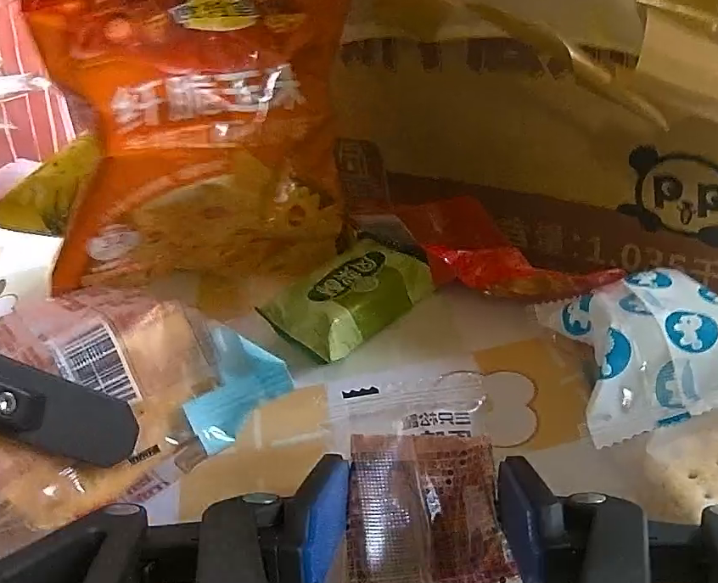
farther of the cracker packet at x=103, y=350 and the orange bag at x=197, y=120 - The orange bag.
the red wrapper at x=477, y=248 depth from viewpoint - 9.6 inches.
the tall taped cardboard box at x=536, y=10 depth (from camera) - 7.9 inches.
